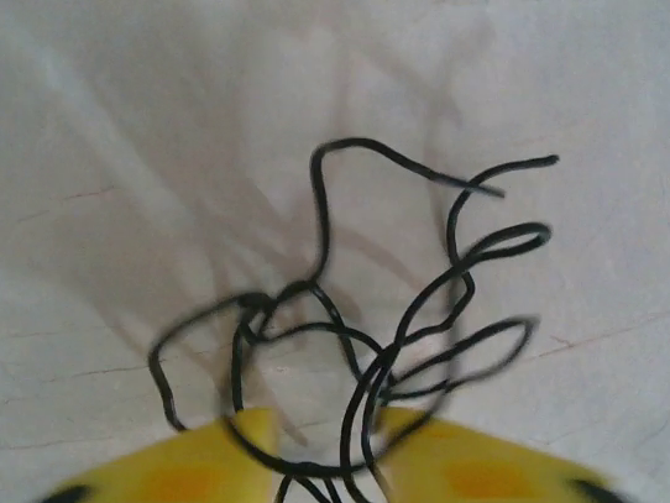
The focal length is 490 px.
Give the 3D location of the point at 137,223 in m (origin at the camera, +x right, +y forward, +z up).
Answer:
(-0.035, 0.085, 0.005)

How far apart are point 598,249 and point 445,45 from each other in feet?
0.200

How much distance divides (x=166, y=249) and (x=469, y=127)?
0.062 meters

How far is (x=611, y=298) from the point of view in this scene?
0.393 feet

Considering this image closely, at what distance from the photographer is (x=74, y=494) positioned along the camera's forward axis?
6.1cm

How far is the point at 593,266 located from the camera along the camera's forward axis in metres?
0.115

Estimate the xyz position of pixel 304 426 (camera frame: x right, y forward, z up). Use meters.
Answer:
(-0.007, 0.108, -0.039)

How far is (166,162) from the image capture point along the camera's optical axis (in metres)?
0.083

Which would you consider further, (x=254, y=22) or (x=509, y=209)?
(x=509, y=209)

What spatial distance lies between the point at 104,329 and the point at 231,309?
0.024 metres

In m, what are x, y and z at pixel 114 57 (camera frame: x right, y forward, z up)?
(-0.035, 0.076, 0.031)

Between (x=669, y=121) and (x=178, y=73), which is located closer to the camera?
(x=178, y=73)

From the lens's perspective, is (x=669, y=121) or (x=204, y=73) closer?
(x=204, y=73)

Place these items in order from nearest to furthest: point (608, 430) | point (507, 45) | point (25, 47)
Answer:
point (25, 47)
point (507, 45)
point (608, 430)

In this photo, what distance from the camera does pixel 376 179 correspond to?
9.4cm

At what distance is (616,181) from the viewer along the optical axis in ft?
0.358

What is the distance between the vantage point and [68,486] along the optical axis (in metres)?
0.063

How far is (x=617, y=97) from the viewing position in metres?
0.102

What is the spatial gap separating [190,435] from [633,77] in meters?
0.111

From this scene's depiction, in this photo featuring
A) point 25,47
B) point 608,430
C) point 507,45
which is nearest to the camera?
point 25,47

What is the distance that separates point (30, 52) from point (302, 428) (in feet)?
0.287

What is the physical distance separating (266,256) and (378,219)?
0.023 m

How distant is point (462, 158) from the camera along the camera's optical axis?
0.319ft
